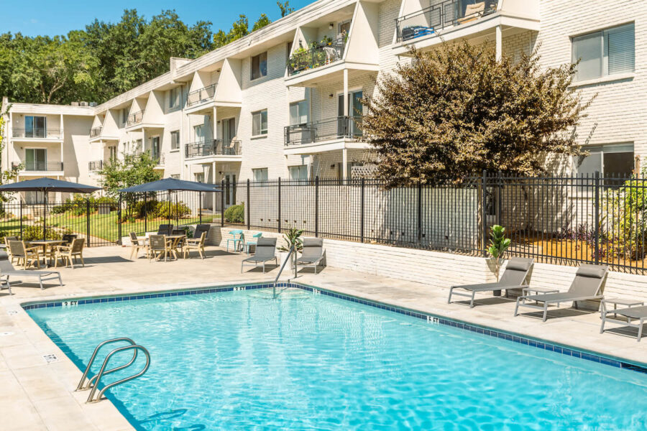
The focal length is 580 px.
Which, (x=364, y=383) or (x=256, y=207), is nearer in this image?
(x=364, y=383)

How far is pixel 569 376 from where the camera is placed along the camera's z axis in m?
7.82

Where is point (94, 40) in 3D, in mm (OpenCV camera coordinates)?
(-28818, -22032, 72688)

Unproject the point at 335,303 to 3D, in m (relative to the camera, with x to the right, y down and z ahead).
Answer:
(0.27, 1.98, 12.95)

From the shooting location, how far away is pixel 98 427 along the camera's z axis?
5293 millimetres

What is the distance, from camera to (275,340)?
9.97m

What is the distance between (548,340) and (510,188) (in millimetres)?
9779

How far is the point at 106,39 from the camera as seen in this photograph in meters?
70.4

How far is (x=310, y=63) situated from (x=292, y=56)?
1.20 metres

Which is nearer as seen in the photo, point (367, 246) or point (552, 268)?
point (552, 268)

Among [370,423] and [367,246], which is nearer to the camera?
[370,423]

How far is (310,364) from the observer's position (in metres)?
8.59

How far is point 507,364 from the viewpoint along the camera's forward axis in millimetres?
8406

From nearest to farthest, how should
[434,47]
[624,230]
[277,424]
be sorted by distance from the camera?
[277,424]
[624,230]
[434,47]

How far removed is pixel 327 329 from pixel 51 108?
5064cm

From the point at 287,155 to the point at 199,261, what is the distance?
956 cm

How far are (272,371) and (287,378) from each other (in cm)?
39

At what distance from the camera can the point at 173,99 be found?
135ft

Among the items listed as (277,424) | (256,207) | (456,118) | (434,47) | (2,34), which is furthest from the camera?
(2,34)

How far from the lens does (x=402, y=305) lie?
1148 centimetres

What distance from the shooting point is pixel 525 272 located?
11.9 meters

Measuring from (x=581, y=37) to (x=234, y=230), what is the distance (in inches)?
547

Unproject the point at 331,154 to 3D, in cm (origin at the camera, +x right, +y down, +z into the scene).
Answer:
(33, -265, 2523)
